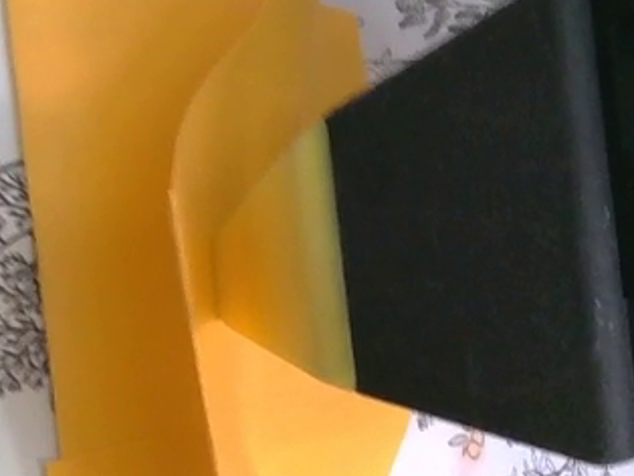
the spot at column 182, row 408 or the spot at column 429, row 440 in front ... the spot at column 182, row 408
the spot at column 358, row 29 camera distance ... 21.4 cm
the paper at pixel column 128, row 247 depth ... 15.2 cm
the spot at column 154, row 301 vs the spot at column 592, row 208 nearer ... the spot at column 592, row 208
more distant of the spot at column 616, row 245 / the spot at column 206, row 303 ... the spot at column 206, row 303
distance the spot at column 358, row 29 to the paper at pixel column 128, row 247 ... 9.6 cm
